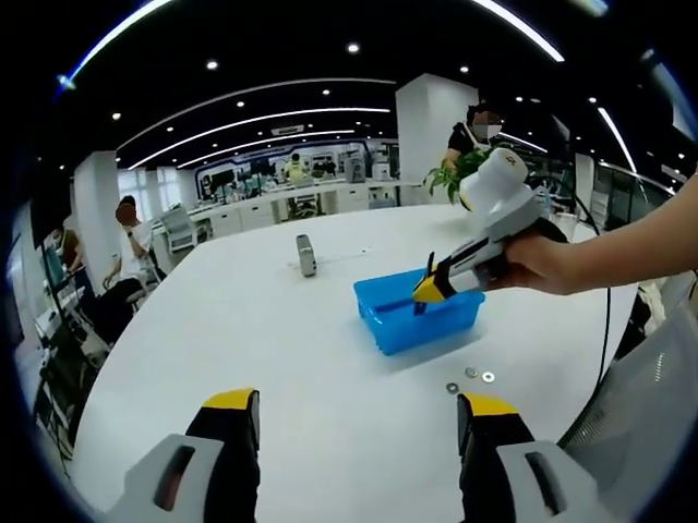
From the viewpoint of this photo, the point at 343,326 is 0.3m away.
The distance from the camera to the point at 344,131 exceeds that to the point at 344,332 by 4.1m.
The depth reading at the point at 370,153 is 4.6m.
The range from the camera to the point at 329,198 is 2.9m.
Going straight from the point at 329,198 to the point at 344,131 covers 2.8m.
